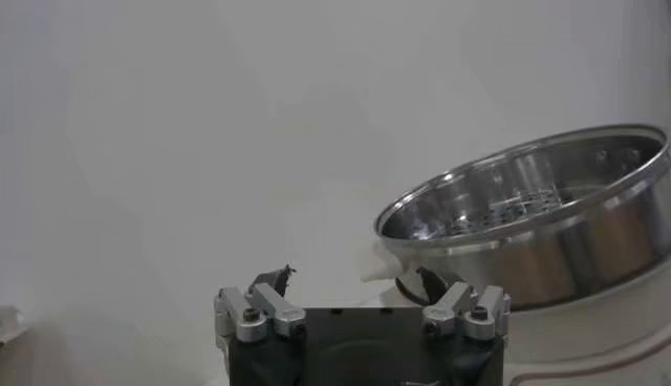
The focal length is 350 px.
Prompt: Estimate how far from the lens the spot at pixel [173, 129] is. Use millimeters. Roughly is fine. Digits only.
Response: 604

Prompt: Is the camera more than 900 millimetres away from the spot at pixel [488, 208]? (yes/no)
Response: no

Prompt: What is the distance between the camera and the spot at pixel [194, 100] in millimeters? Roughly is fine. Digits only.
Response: 603

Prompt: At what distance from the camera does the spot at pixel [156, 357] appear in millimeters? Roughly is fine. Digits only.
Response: 648

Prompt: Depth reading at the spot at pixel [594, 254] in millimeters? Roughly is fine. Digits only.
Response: 246

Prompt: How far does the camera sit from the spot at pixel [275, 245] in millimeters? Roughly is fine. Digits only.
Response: 662

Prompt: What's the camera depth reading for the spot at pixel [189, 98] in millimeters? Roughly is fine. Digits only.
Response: 601

